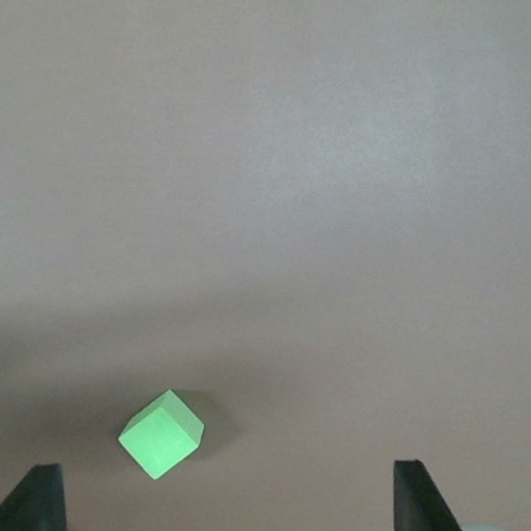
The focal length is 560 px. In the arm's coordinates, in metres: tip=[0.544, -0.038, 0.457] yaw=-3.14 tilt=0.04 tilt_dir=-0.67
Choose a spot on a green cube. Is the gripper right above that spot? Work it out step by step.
Green cube: pixel (164, 433)
Spot straight below the gripper: (268, 282)
Gap right in the image: about -0.109 m
Gap up in the image: about -0.149 m
Image right, in the arm's axes = (cos(yaw), sin(yaw)) = (cos(-3.14), sin(-3.14)) = (-1.000, -0.002)
Image up, in the arm's axes = (-sin(yaw), cos(yaw)) = (0.002, -1.000)
Move = gap right * image right + gap up * image up = -0.109 * (-1.000, -0.002) + (-0.149) * (0.002, -1.000) = (0.109, 0.149) m
Target = tip + move = (0.544, -0.038) + (0.109, 0.149) = (0.653, 0.111) m
Distance to move = sqrt(0.109^2 + 0.149^2) = 0.185 m
Lined up (within 0.02 m)? 0.185 >= 0.02, so no
